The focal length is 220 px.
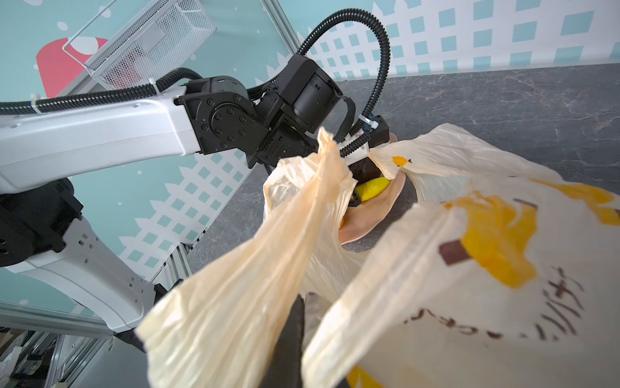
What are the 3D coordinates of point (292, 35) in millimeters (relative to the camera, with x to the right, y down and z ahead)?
(-42, -474, 734)

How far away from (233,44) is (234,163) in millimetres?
343

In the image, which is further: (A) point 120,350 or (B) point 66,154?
(A) point 120,350

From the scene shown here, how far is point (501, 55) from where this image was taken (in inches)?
16.74

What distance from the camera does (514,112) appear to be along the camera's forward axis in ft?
1.161

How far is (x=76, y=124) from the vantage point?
0.195m

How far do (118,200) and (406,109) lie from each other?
2.488 ft

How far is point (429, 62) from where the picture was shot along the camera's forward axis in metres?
0.526

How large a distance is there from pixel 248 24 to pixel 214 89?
58.7 centimetres

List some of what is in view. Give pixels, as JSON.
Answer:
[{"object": "plastic bag", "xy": [234, 285]}]

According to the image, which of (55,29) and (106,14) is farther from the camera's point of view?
(106,14)

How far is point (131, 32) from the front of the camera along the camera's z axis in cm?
48.6

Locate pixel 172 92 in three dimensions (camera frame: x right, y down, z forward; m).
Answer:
(-0.136, -0.089, 0.222)

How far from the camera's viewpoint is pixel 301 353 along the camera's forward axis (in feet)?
0.200

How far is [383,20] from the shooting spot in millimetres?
520

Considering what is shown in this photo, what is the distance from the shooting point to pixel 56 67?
0.455 m

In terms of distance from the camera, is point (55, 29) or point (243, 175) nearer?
point (55, 29)

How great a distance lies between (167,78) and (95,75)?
336 millimetres
